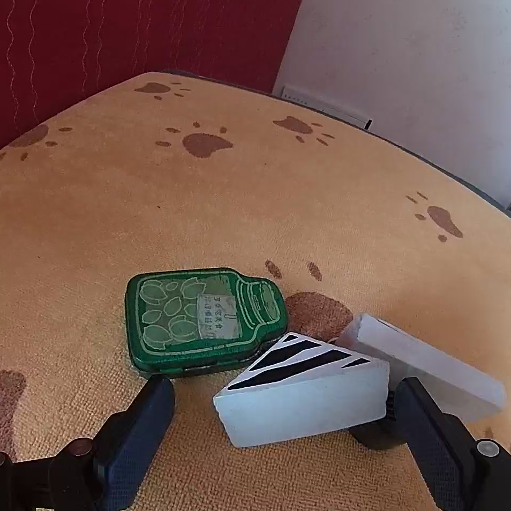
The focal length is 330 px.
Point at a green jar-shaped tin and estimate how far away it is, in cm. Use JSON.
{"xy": [202, 324], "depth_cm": 12.2}
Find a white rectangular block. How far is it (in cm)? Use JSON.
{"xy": [426, 361], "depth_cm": 12.8}
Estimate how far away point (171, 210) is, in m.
0.183
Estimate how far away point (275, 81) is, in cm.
121.8
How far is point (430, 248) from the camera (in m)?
0.238
